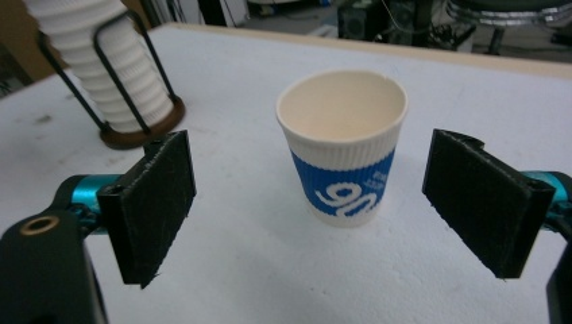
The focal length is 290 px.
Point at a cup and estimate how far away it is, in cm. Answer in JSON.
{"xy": [341, 108], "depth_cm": 20.6}
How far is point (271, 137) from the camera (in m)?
0.310
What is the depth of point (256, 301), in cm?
18.6
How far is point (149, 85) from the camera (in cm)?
32.9
